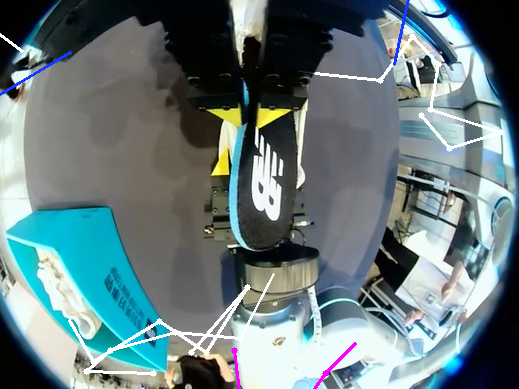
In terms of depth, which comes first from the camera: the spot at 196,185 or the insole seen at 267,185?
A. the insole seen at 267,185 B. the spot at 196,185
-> A
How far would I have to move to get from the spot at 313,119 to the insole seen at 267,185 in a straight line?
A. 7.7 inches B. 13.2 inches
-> A
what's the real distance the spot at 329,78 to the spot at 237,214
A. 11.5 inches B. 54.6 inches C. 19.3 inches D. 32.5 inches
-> A
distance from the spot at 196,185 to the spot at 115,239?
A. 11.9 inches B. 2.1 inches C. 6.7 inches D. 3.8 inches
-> C
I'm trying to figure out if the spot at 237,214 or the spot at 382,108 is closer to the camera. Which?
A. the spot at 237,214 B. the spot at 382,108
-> A
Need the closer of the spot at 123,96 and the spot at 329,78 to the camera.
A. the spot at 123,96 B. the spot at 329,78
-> A
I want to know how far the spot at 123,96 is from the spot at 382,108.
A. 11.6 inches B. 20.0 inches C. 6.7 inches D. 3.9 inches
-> B
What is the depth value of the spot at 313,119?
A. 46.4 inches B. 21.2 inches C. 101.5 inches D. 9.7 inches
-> D
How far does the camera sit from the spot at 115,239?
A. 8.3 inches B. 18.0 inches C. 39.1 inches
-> A
